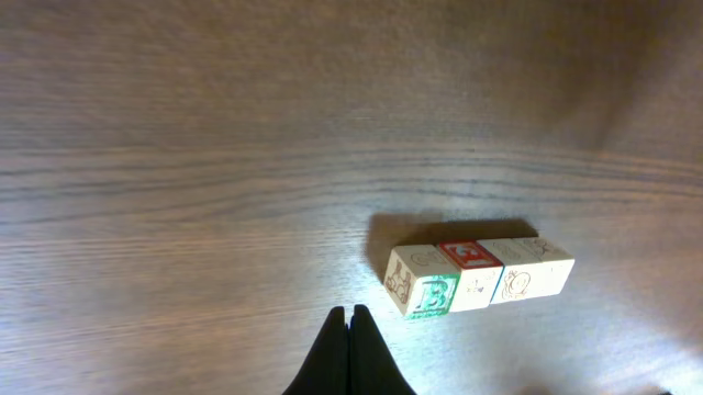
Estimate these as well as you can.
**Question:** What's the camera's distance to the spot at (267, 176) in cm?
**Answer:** 17.0

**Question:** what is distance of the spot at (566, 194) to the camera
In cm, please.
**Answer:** 24.7

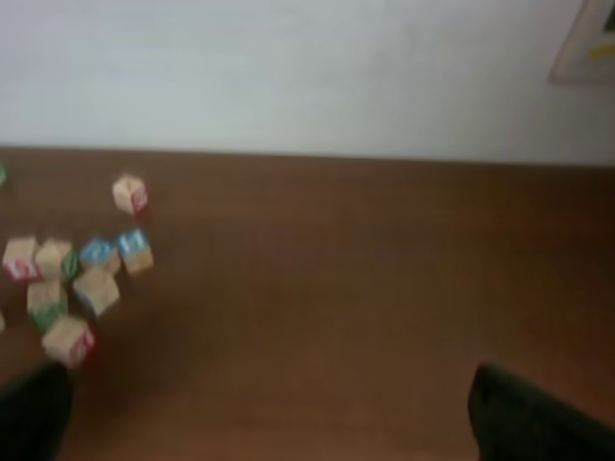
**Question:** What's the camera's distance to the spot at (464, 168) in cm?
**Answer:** 66.5

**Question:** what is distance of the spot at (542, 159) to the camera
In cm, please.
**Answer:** 68.1

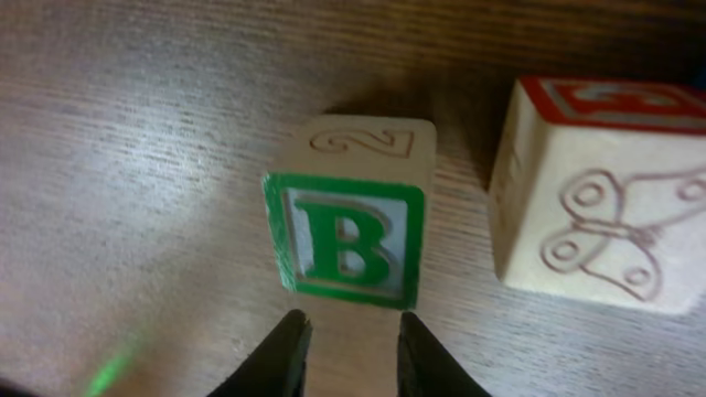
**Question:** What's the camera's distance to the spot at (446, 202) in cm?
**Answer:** 9.2

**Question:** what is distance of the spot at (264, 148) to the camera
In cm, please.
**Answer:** 9.7

